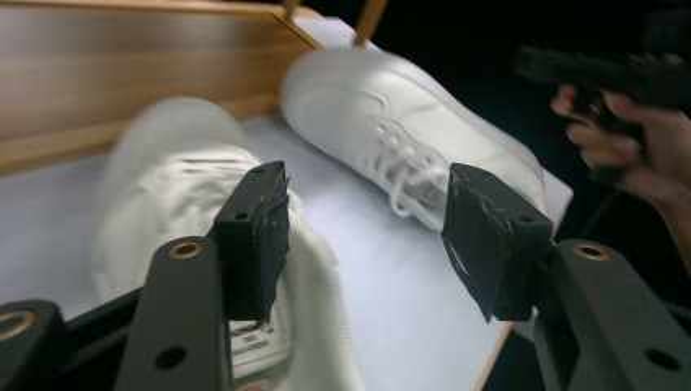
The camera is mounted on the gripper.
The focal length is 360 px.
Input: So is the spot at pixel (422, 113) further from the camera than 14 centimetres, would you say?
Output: Yes.
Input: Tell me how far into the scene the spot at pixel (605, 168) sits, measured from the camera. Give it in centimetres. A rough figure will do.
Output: 32 centimetres.
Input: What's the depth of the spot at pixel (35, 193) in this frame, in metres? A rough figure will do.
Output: 0.22 metres.
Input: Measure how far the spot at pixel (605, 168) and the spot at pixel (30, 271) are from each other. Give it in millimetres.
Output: 434 millimetres.
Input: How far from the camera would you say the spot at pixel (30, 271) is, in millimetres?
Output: 187 millimetres.
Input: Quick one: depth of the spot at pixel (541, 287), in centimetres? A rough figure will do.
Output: 8 centimetres.
